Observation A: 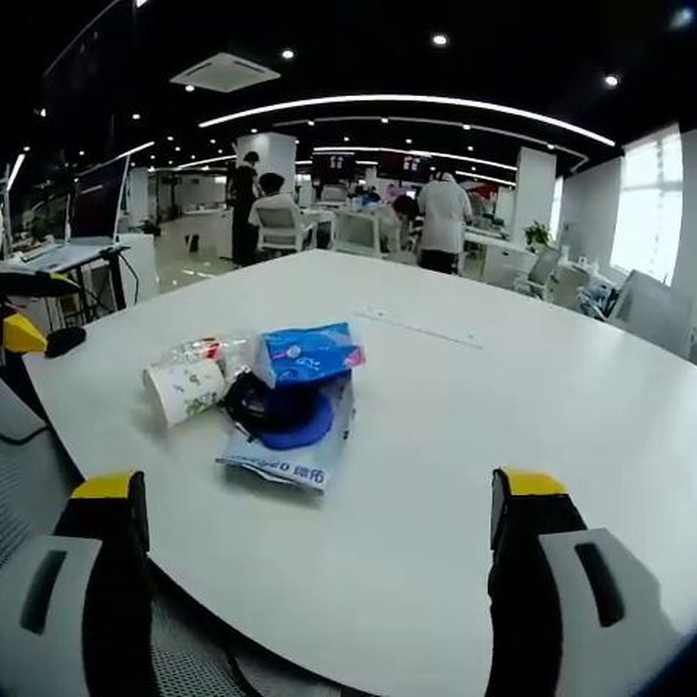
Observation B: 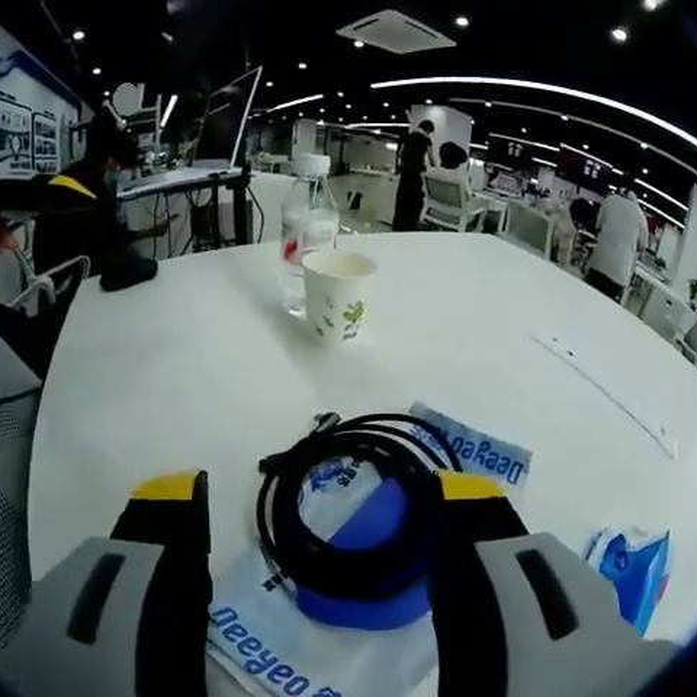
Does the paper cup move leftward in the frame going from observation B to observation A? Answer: Yes
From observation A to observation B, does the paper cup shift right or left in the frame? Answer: Right
